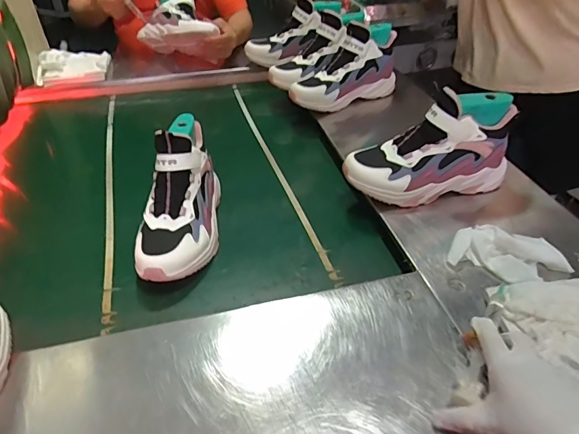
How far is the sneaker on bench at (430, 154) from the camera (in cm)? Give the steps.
Edges: (343, 161), (510, 128)
Physical size: about 27.5 cm
Size in the image = sqrt((510 - 343)^2 + (161 - 128)^2) = 170 px
Focal length: about 420 px
Depth = focal length * physical size / size in the image = 420 * 27.5 / 170 = 67.9 cm
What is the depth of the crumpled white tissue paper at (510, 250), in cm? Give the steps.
Edges: (452, 242), (572, 273)
Physical size: about 17.5 cm
Size in the image = sqrt((572 - 452)^2 + (273 - 242)^2) = 124 px
Depth = focal length * physical size / size in the image = 420 * 17.5 / 124 = 59.3 cm
